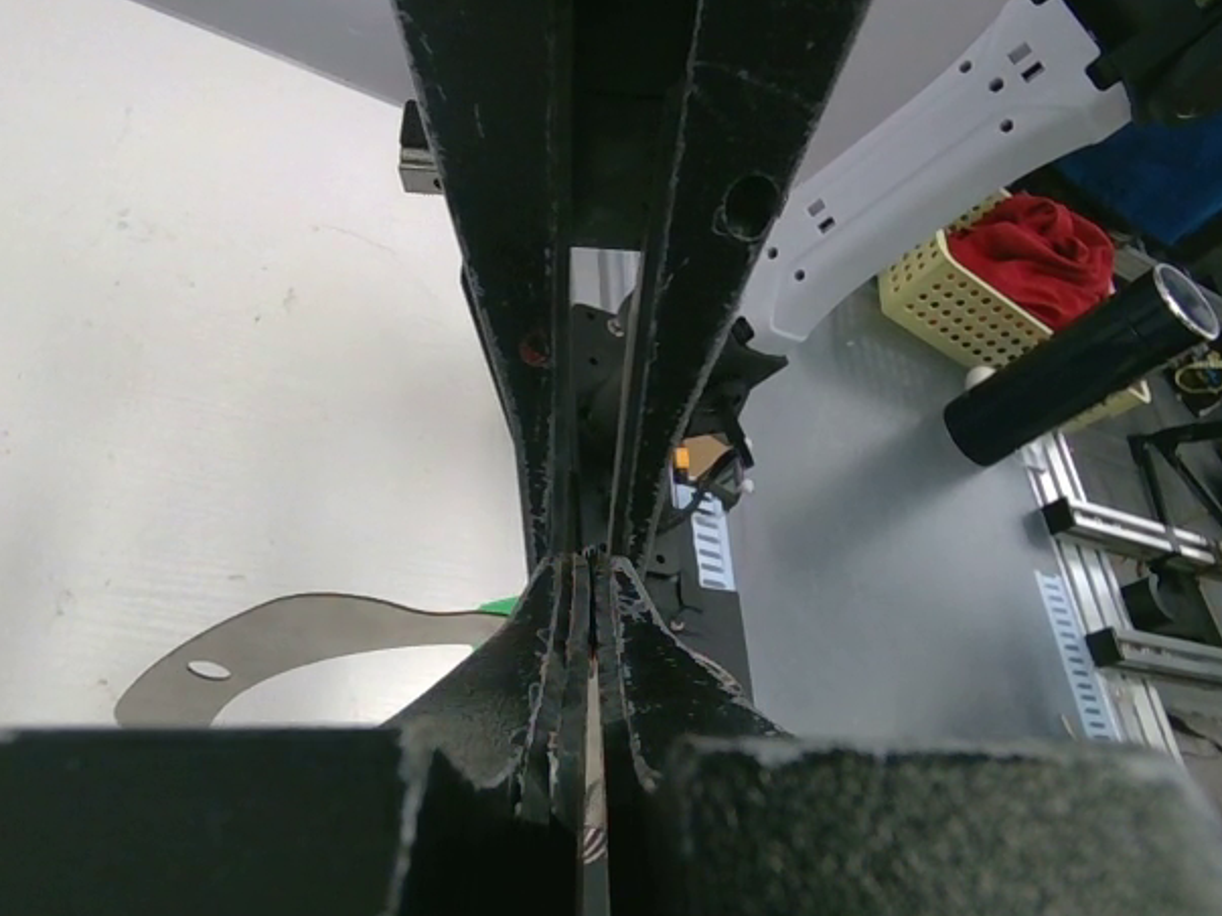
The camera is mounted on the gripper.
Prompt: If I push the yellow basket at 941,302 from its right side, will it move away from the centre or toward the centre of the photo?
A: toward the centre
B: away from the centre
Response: A

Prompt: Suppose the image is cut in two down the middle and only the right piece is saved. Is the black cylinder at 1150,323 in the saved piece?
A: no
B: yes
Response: B

